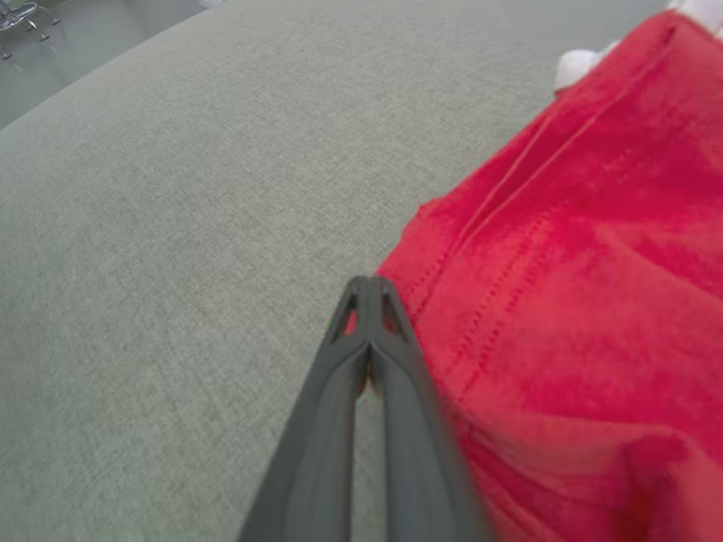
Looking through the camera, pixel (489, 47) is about 9.9 inches away.
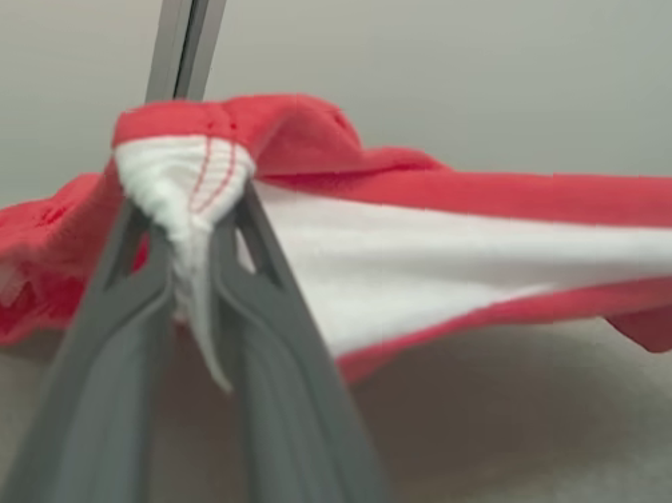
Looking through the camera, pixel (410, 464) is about 10.3 inches away.
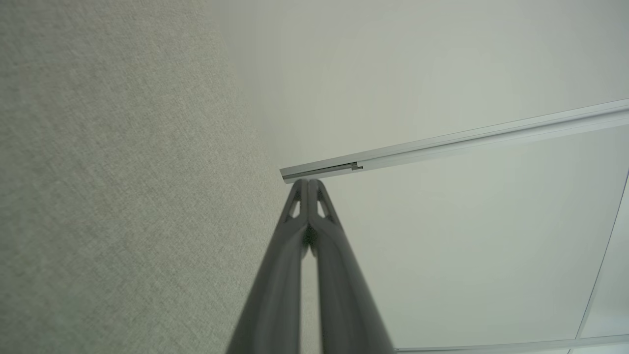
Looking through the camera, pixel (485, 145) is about 26.8 inches away.
